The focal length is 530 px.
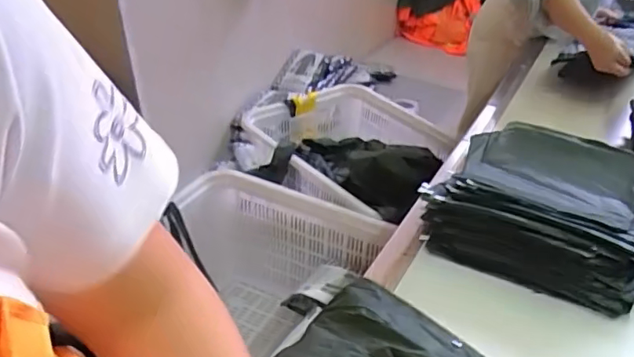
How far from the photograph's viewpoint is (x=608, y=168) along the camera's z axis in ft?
2.878

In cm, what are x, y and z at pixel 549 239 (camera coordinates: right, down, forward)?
(32.3, 8.4, 68.1)

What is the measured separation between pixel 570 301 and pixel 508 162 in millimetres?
324

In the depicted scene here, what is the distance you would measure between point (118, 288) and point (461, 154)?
0.823 metres

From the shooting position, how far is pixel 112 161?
0.903 feet

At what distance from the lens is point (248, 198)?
164.5 cm

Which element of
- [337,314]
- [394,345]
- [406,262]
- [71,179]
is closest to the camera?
[71,179]

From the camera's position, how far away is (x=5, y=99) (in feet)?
0.665

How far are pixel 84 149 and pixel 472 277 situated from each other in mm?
585

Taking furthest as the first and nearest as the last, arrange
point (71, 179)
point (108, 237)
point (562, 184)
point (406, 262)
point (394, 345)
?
point (562, 184)
point (406, 262)
point (394, 345)
point (108, 237)
point (71, 179)

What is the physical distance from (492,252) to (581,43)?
0.809 m

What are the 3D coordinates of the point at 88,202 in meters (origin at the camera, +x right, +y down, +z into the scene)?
(-0.101, 0.012, 0.263)

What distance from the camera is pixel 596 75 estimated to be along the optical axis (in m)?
1.201

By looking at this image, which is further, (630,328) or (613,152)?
(613,152)

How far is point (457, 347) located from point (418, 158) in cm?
99.1

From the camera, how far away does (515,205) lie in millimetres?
712

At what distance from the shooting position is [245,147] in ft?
7.476

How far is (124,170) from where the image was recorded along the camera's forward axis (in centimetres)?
28.2

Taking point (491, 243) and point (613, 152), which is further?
point (613, 152)

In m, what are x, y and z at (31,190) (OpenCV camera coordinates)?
(-0.110, 0.006, 0.232)

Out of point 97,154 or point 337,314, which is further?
point 337,314

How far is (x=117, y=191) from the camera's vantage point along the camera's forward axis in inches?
10.99
